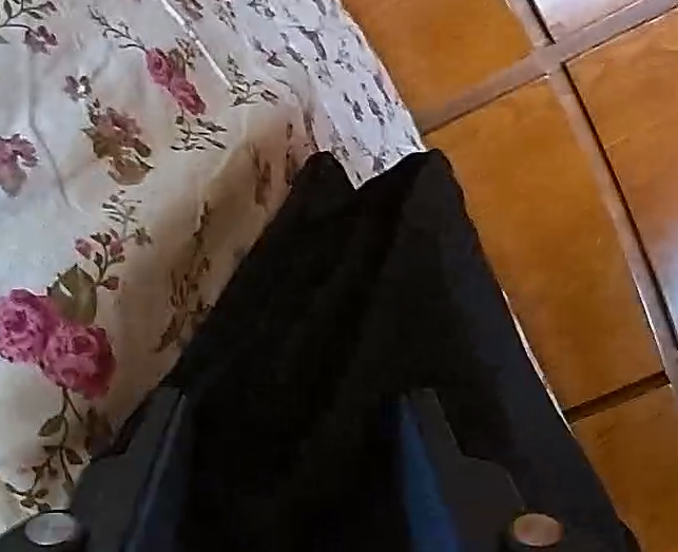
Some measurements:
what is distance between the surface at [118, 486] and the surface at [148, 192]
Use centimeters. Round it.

It's about 10 centimeters.

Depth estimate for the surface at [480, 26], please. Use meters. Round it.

The surface at [480, 26] sits about 0.59 meters away.

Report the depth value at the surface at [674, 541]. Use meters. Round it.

About 0.79 meters from the camera.

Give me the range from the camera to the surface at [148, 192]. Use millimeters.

Somewhere near 167 millimeters.

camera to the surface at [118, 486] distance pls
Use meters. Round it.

It's about 0.09 meters away.

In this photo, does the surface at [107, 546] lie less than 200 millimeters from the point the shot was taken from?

Yes.

